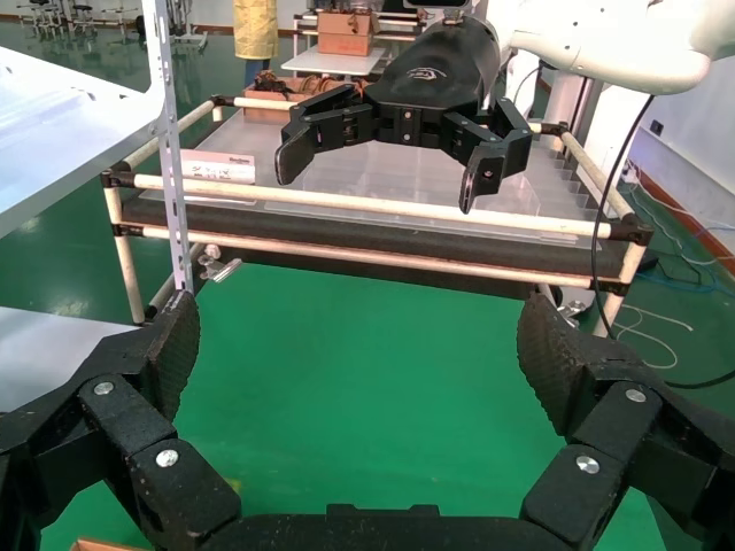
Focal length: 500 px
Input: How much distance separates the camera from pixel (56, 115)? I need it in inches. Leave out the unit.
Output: 22.3
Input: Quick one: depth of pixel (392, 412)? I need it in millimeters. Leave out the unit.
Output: 602
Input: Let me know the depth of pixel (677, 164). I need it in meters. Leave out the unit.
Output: 2.871
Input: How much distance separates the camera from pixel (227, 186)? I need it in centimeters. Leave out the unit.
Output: 101.9
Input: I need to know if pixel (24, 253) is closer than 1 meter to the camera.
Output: no
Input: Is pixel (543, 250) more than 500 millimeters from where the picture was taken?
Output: yes
